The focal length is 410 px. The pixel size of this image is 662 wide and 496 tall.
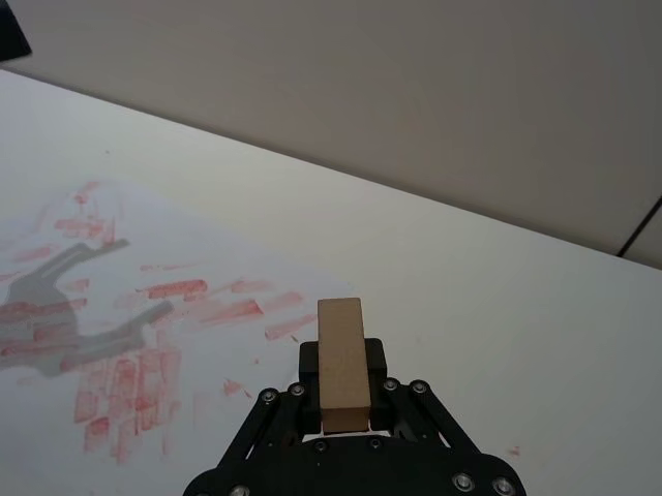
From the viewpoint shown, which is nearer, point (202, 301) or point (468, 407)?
point (468, 407)

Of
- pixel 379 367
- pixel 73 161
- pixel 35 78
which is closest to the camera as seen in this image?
pixel 379 367

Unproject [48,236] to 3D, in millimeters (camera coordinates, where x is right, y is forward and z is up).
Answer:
(-239, 338, 10)

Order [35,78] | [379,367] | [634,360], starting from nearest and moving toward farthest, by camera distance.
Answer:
[379,367] → [634,360] → [35,78]

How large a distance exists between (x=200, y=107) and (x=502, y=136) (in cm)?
33.5

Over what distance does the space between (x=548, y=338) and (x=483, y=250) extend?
0.093 m

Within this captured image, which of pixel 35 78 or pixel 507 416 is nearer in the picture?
pixel 507 416

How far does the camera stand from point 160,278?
31.4cm

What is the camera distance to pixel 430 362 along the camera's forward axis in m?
0.279

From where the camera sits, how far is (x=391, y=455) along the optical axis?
10.5 cm

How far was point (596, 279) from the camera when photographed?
34.5 cm

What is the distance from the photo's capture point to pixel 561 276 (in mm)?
345

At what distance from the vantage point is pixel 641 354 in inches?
11.63

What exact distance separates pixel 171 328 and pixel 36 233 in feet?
0.535

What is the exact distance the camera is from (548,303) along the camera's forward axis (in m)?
0.323

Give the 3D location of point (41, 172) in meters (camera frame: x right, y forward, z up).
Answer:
(-0.288, 0.398, 0.075)

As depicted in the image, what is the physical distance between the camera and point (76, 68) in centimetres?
51.4

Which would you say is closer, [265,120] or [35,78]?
[265,120]

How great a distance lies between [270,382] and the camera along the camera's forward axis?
261 millimetres

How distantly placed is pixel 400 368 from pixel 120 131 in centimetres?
40.4

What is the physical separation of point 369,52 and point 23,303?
1.141 feet

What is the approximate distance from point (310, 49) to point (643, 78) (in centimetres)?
27.6

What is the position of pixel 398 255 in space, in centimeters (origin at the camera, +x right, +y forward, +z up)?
(5.6, 35.0, -0.7)
